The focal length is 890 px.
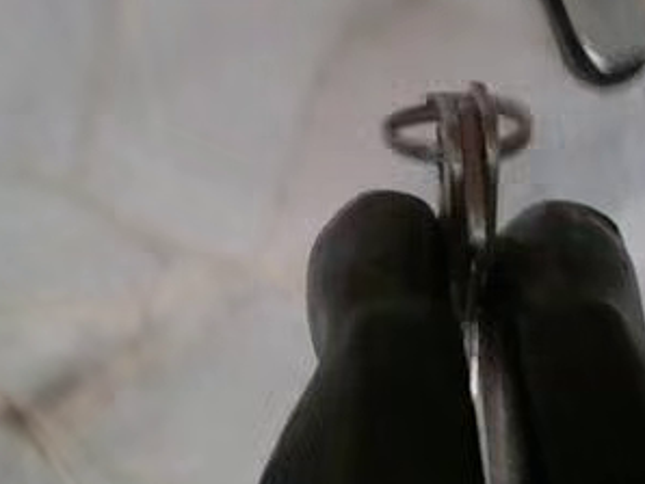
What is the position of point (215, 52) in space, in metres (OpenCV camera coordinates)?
(-0.071, -0.129, 0.598)

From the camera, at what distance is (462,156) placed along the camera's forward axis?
9.6 centimetres

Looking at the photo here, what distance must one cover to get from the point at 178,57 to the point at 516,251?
0.542 m

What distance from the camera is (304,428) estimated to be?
6.7 centimetres

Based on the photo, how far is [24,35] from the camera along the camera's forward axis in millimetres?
616

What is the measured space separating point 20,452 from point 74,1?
40.6cm

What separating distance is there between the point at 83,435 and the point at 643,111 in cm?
52.6

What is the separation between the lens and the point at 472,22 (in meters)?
0.561

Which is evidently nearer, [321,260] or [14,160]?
[321,260]

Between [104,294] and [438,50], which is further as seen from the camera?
[104,294]

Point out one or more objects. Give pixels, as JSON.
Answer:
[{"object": "small ring", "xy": [455, 124]}]

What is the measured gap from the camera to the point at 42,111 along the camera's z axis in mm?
636

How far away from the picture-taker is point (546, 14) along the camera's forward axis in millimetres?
550

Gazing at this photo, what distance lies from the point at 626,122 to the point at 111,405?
467 mm

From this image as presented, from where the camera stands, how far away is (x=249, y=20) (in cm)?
58.5

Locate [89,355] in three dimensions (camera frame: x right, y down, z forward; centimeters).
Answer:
(-18.4, 9.1, 72.0)

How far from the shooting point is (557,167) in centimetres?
59.1

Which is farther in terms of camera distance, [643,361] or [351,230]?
[351,230]
